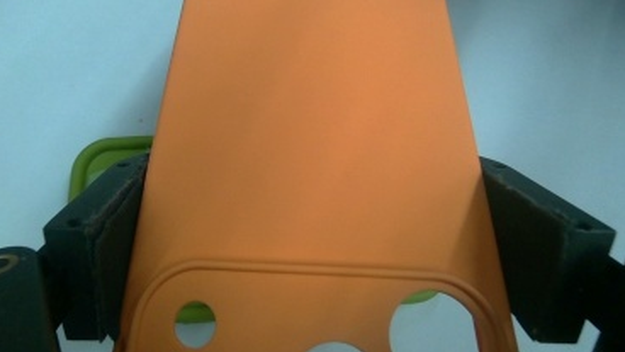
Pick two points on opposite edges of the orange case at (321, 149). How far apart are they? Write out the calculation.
Actual span ≈ 6.5 cm
Opposite edges: (153, 149), (474, 149)
Span in pixels = 474 - 153 = 321 px
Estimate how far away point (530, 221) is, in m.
0.063
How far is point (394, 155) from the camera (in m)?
0.074
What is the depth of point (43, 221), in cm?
15.5
